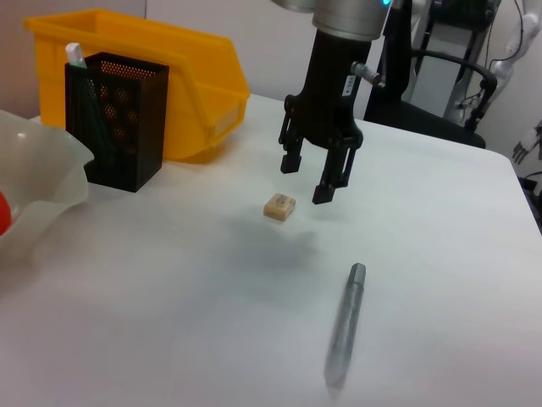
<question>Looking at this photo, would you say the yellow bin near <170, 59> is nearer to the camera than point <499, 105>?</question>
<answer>yep</answer>
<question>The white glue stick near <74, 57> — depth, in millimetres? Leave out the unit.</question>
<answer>452</answer>
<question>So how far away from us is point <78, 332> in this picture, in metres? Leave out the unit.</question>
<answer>0.33</answer>
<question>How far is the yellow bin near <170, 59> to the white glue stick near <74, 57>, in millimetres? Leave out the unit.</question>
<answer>91</answer>
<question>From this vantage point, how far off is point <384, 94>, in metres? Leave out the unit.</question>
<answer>1.96</answer>
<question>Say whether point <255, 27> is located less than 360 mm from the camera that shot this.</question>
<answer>nope</answer>
